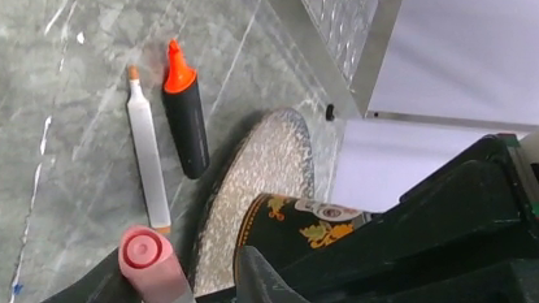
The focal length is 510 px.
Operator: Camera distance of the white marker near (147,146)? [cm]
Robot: Around 30.1 cm.
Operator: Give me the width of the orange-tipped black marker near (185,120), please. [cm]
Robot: That'd be about 2.3 cm.
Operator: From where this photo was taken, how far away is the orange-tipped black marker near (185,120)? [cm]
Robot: I'd say 32.7 cm.
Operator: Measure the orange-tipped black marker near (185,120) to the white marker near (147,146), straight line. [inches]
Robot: The distance is about 1.5 in.
